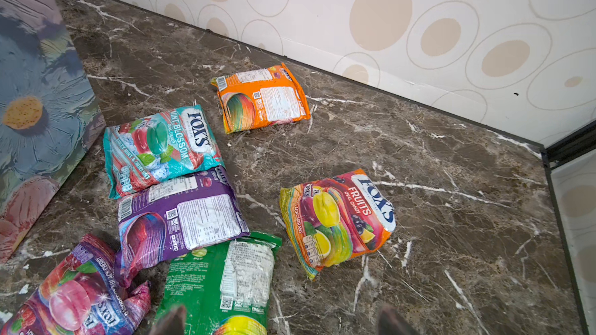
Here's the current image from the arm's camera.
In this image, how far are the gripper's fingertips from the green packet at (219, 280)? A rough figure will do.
17 centimetres
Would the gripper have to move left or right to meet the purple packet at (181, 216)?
left
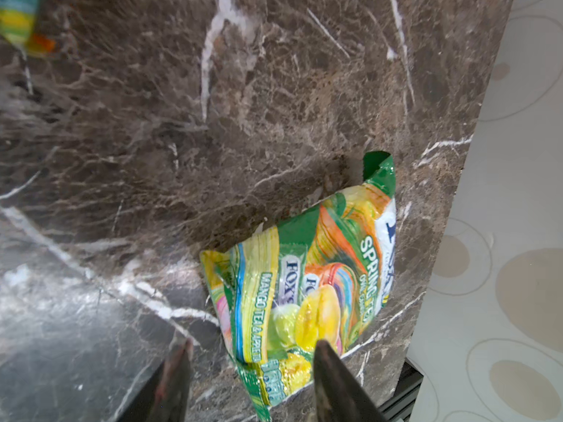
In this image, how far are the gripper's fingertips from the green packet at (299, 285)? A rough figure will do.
5 centimetres
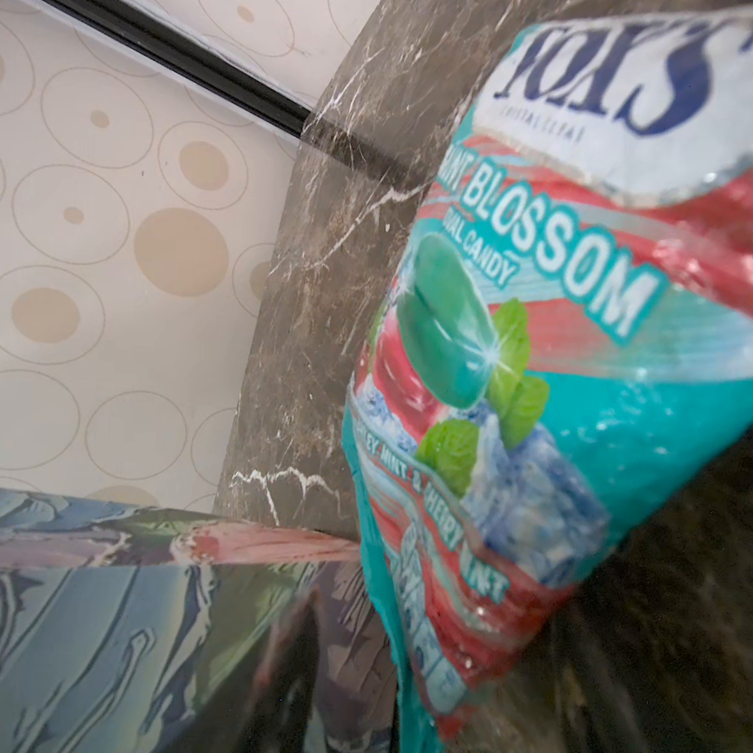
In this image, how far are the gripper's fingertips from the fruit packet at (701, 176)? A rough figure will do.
9 centimetres
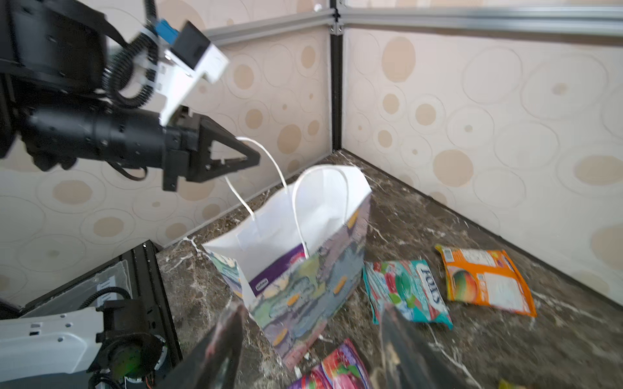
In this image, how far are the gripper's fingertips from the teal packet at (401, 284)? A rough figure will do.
43 centimetres
